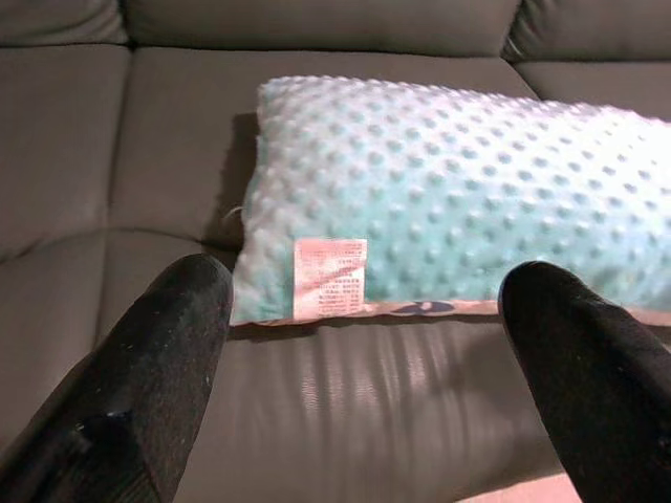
(1) Quick one: the spot at pixel (405, 138) or the spot at pixel (148, 384), which is farther out from the camera?
Solution: spot at pixel (405, 138)
(2) I want to know how far the spot at pixel (631, 261) is from the spot at pixel (405, 138). (Unit: meters) Digits only.
Solution: 0.190
(3) How far back from the lens is the spot at pixel (58, 117)? (Unit: meters) Digits only.
Solution: 0.454
(4) Give the depth of the spot at pixel (269, 212) relative to the camera. (Unit: meters) Digits only.
Solution: 0.310
(5) If I'm looking through this camera, how far away is the spot at pixel (133, 308)? (Unit: meters) Digits only.
Solution: 0.076
